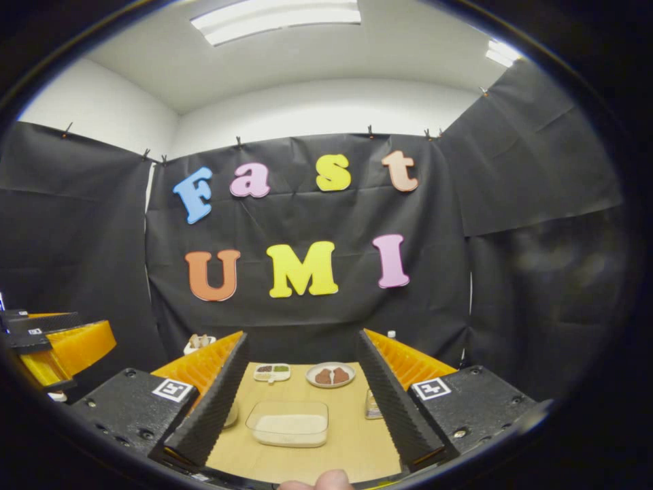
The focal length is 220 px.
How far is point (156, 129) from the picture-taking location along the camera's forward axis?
4.488 feet

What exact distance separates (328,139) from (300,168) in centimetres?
30.1

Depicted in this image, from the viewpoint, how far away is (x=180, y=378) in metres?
0.07

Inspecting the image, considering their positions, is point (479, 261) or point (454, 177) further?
point (454, 177)

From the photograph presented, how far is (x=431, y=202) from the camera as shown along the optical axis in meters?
1.13

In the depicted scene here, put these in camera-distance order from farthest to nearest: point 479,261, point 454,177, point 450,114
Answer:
point 450,114
point 454,177
point 479,261

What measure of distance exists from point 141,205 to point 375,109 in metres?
2.02

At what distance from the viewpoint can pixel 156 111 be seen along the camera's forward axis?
1.31m

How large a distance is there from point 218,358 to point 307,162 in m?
1.24

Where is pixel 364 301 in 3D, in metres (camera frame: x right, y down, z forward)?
(0.197, 0.318, 1.042)

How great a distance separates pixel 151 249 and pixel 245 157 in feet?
2.74

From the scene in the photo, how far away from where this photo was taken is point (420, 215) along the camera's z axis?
1103 millimetres

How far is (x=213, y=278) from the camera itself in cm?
101.8

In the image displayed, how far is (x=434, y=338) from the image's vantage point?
0.97 m

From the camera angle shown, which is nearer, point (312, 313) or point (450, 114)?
point (312, 313)

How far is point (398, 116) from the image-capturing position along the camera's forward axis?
60.56 inches

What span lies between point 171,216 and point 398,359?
131.7cm

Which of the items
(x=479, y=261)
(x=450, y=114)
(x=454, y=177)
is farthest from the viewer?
(x=450, y=114)

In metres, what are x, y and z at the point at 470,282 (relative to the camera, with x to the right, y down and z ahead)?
(0.807, 0.226, 1.000)

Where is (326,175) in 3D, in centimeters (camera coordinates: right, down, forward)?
(0.6, -44.2, 116.2)

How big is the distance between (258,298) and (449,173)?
54.76 inches

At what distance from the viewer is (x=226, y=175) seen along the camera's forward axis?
3.680 feet

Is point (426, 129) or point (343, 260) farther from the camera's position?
point (426, 129)
